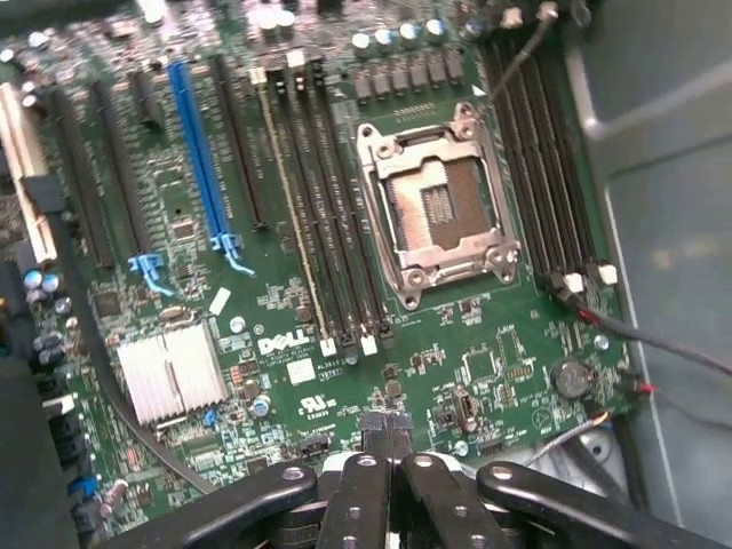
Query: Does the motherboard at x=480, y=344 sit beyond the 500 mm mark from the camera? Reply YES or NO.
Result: NO.
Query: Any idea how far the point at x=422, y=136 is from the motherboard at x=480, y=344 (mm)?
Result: 119 mm.
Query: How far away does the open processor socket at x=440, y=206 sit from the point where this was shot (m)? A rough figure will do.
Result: 0.25 m.
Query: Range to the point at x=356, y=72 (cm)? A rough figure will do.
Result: 24 cm.
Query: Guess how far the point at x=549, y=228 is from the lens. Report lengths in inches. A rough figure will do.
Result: 10 in.
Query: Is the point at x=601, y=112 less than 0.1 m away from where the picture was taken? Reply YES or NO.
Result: NO.
